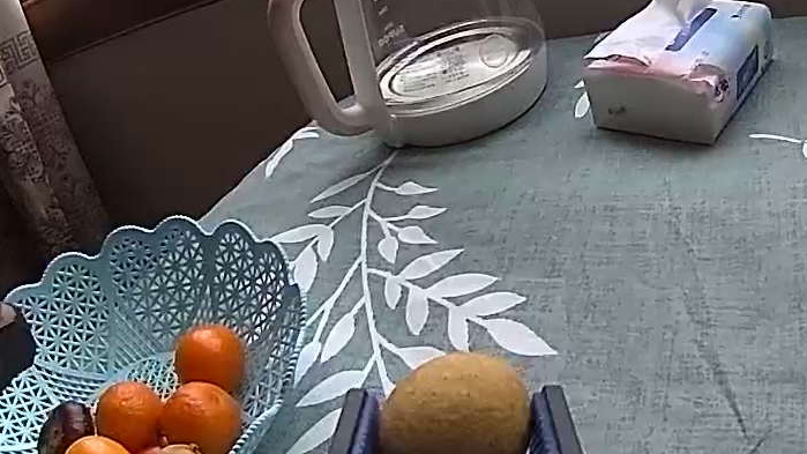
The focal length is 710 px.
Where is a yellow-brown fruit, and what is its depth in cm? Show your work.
Location: (457, 422)
Opposite edges: (379, 430), (528, 430)
Apparent size = 528 - 379 = 149 px
Real size ≈ 2.4 cm
Depth = focal length · real size / apparent size = 710 · 2.4 / 149 = 11.4 cm
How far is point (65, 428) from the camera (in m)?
0.31
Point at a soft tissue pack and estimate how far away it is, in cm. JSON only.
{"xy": [675, 72], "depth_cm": 41.3}
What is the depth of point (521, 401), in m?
0.11
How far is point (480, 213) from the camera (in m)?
0.43
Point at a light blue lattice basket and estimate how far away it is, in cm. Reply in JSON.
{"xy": [104, 318], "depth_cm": 39.7}
